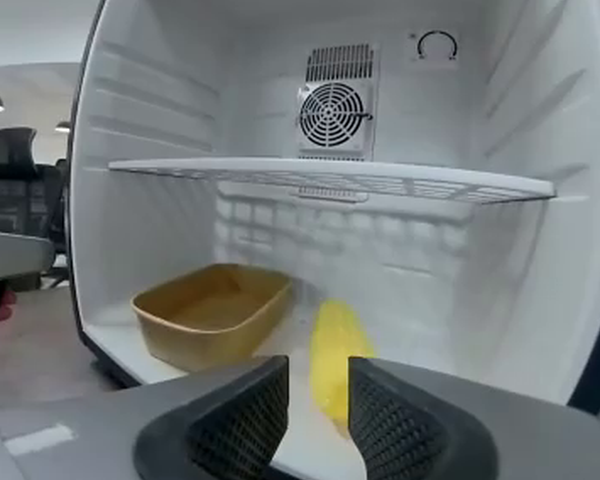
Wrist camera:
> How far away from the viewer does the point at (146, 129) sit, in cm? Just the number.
26.2
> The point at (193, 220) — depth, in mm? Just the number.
353
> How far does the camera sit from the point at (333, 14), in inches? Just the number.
10.2
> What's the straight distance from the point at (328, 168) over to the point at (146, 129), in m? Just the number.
0.253
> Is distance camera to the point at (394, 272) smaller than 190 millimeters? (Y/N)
N.
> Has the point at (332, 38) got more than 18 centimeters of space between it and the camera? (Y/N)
Y.
